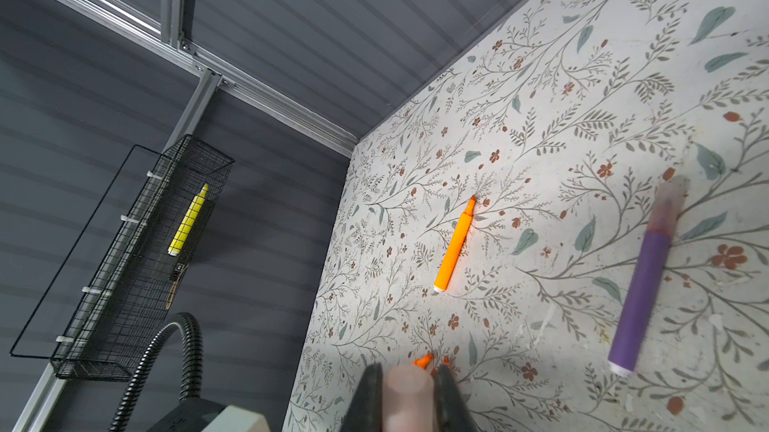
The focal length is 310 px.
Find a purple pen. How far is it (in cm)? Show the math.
Pixel: (641, 281)
Edge pixels: (618, 374), (675, 182)
Size in pixels = sqrt((675 - 618)**2 + (374 - 182)**2) = 200 px
Physical size ~ 13.6 cm
Distance from the camera = focal length * physical size / size in pixels = 310 * 13.6 / 200 = 21.1 cm
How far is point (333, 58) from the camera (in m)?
0.68
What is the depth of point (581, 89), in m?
0.33
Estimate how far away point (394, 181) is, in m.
0.61
